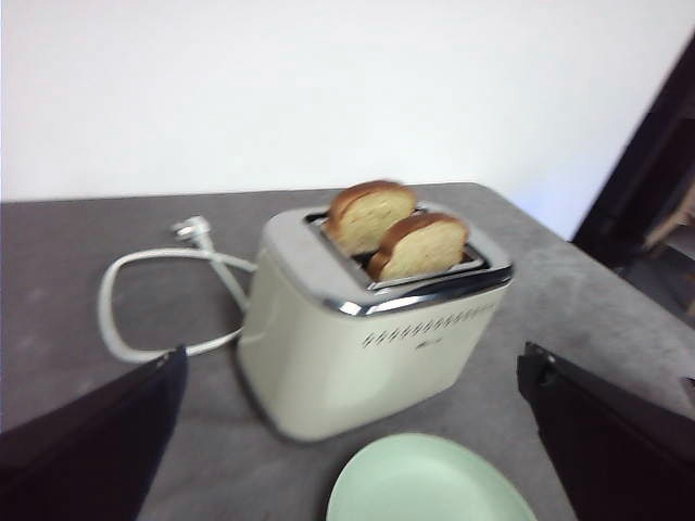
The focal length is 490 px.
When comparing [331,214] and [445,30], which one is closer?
[331,214]

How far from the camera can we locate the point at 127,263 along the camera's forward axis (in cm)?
62.8

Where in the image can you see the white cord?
(106, 300)

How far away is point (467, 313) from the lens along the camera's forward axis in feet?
1.549

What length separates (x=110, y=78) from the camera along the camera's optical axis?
64.5 centimetres

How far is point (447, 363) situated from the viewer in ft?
1.688

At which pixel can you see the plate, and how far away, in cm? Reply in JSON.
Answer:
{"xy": [429, 482], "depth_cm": 47.0}

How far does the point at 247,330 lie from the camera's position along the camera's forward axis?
1.638ft

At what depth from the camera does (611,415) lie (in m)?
0.094

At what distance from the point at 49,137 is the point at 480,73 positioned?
77.9cm

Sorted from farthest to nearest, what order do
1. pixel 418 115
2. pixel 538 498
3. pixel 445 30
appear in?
pixel 418 115
pixel 445 30
pixel 538 498

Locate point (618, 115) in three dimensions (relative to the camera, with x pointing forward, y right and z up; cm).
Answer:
(142.0, 75.2, 41.7)

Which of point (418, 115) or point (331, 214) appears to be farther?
point (418, 115)

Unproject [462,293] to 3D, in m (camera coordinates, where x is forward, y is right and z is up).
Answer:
(0.447, 0.096, -0.030)

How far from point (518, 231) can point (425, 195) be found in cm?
21.0

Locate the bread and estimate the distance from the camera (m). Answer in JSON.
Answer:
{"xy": [424, 244], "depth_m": 0.438}

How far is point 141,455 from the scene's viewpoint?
0.106m

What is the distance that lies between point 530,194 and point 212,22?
102.9 centimetres

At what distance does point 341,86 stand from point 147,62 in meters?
0.317

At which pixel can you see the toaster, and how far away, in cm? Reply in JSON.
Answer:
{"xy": [358, 338], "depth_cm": 40.0}

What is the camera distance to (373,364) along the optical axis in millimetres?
431
